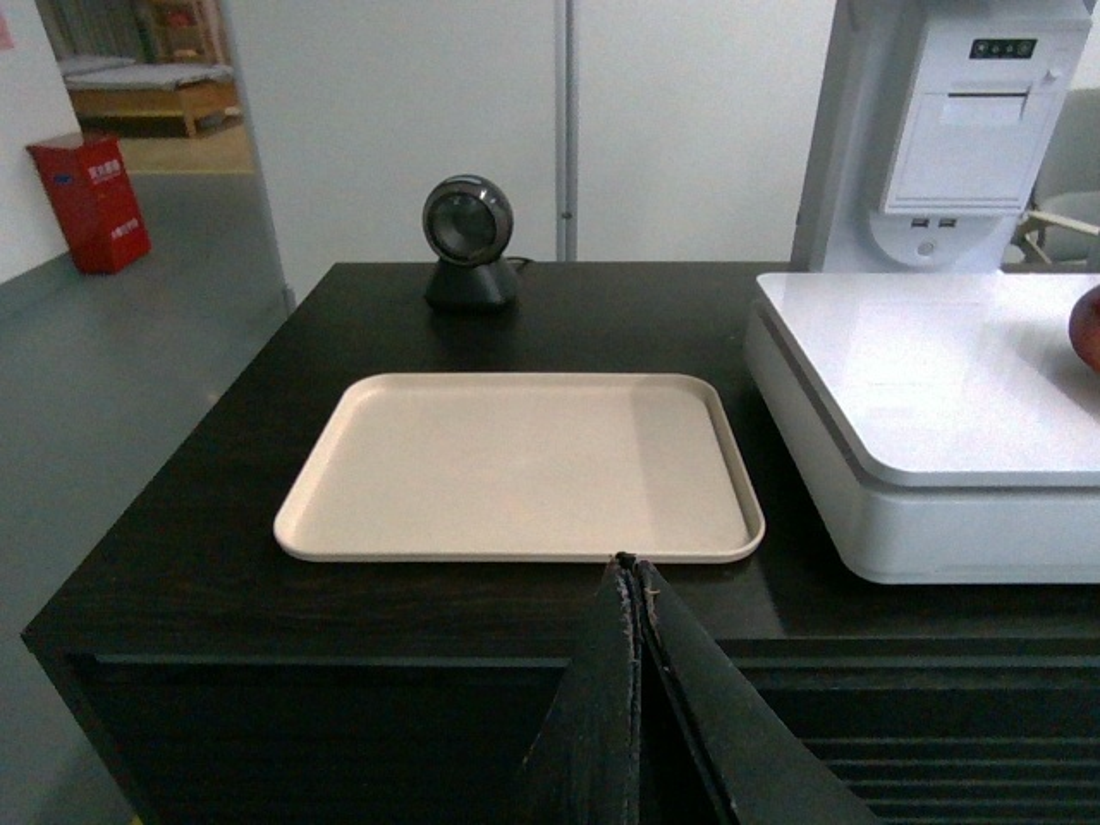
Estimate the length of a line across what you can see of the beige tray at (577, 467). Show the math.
Actual size ≈ 30.0 cm
Opposite edges: (303, 467), (743, 467)
Size in pixels = 743 - 303 = 440 px
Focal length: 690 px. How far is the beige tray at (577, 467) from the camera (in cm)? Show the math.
Distance = focal length · actual size / size in pixels = 690 · 30.0 / 440 = 47.0 cm
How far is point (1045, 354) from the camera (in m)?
0.445
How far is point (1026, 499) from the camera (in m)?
0.346
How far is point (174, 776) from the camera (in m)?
0.422
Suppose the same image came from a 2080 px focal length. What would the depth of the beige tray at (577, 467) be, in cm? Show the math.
Distance = focal length · actual size / size in pixels = 2080 · 30.0 / 440 = 141.8 cm
